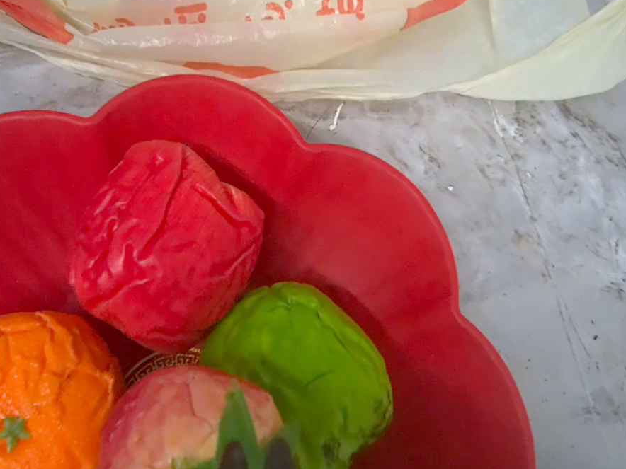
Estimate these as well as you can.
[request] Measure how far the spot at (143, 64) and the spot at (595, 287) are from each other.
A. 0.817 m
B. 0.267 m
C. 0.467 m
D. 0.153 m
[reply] B
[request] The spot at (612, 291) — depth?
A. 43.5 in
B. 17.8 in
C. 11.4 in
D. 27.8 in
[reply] C
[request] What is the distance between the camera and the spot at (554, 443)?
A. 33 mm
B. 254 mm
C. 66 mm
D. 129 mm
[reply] B
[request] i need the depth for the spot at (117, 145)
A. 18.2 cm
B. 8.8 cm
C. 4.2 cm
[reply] A
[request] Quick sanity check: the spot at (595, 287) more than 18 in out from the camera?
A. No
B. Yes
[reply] A
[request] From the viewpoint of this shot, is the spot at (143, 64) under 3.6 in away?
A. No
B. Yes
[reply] A
